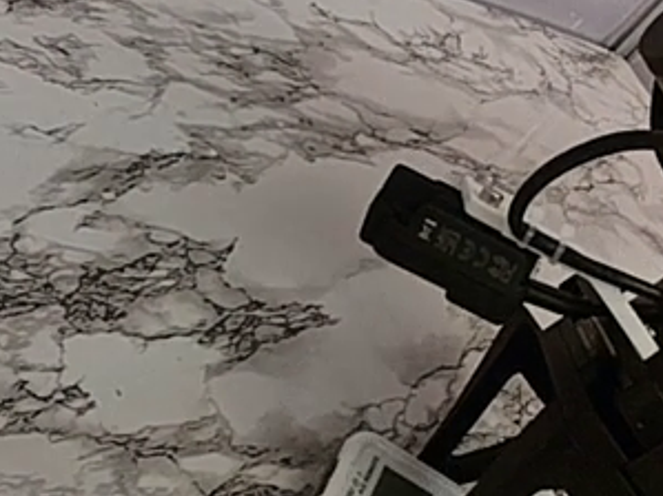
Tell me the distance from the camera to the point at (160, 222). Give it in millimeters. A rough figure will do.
321
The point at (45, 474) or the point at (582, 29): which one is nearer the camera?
point at (45, 474)
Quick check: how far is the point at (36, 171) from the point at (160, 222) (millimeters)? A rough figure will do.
59
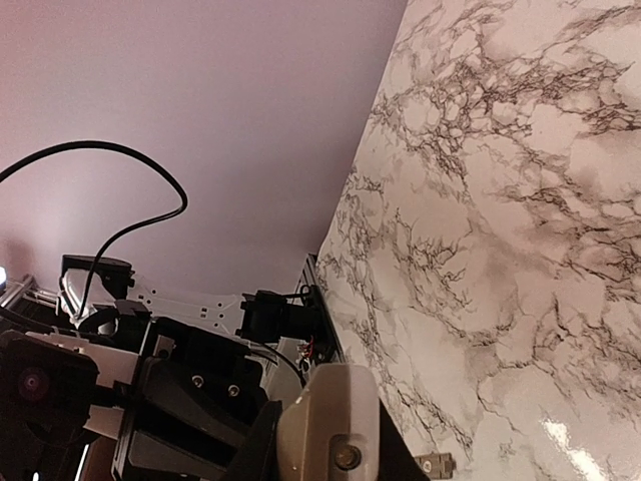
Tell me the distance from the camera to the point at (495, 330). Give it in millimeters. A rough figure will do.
239
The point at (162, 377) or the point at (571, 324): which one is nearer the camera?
point at (162, 377)
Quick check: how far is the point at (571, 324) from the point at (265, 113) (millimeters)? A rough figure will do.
638
